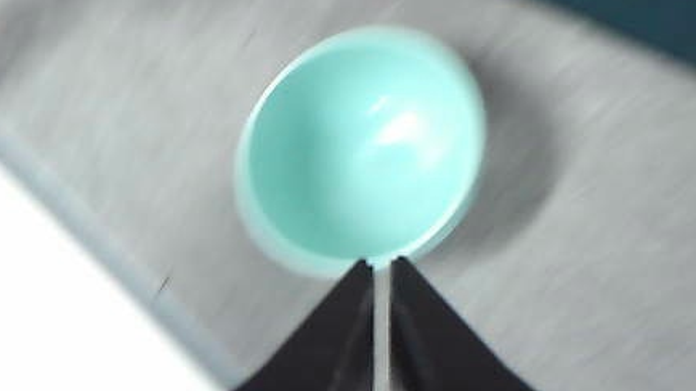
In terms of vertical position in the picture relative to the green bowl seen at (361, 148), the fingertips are further down.
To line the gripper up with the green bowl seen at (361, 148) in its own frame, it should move 0.9 cm to the left and 8.6 cm down.
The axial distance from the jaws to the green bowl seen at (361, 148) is 24.6 cm.
